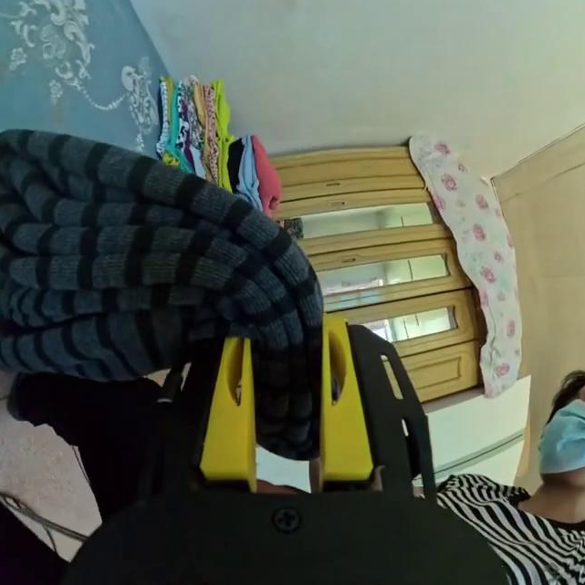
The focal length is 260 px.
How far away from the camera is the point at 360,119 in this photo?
4.025ft

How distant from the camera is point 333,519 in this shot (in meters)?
0.040

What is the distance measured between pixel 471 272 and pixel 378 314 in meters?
0.631

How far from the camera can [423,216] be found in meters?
1.439

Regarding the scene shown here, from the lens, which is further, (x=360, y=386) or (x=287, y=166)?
(x=287, y=166)

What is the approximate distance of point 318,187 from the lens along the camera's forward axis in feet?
4.749

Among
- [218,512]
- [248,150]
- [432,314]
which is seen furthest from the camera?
[432,314]

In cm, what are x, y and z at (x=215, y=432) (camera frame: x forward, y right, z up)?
(6.6, -2.3, -4.1)

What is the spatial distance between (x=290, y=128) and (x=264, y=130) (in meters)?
0.140

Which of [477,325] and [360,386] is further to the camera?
[477,325]

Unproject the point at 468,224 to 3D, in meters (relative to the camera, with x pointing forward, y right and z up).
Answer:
(1.332, 1.064, 0.447)

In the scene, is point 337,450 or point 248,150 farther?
point 248,150

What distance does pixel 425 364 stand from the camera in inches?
53.88

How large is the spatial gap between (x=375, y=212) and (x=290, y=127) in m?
0.682

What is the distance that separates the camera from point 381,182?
4.728ft

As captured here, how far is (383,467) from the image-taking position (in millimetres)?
57

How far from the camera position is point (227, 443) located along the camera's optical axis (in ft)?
0.208

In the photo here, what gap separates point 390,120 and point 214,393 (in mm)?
1658

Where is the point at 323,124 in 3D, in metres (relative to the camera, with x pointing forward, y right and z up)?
(1.250, 0.170, 0.924)

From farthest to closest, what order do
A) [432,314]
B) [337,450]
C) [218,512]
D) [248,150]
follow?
1. [432,314]
2. [248,150]
3. [337,450]
4. [218,512]

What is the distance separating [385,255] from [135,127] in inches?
52.12

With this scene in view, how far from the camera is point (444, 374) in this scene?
4.463 feet

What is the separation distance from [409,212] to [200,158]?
1.256m
